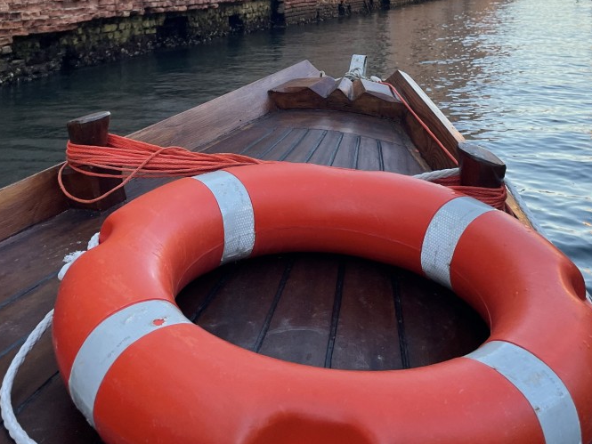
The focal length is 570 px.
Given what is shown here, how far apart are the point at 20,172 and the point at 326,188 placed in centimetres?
552

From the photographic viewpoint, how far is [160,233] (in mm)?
1550

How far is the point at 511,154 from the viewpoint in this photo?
5931 millimetres

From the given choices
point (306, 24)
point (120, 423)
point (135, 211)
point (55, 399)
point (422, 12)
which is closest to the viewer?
point (120, 423)

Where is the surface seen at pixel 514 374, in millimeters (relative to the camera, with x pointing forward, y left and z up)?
(1088, -422, -295)

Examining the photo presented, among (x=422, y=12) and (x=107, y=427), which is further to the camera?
(x=422, y=12)

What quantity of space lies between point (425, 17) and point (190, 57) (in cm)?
1181

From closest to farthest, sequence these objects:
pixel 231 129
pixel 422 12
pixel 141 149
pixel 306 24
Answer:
1. pixel 141 149
2. pixel 231 129
3. pixel 306 24
4. pixel 422 12

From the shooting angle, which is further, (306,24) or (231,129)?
(306,24)

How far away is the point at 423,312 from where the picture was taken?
163 centimetres

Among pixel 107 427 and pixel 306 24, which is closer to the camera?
pixel 107 427

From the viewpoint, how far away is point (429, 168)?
3107mm

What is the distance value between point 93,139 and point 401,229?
1267mm

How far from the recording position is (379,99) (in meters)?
3.87

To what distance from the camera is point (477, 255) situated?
61.0 inches

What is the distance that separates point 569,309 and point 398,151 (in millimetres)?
2131

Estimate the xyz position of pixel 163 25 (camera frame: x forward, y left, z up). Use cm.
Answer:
(1355, 316, 469)

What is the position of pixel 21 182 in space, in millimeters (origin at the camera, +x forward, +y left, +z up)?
(2132, 1022, 146)

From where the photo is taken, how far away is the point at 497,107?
26.6ft

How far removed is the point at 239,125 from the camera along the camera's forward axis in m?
3.59

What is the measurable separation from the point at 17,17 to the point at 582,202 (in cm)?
835

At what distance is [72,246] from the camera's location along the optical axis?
6.76 feet

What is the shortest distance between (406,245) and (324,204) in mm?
290
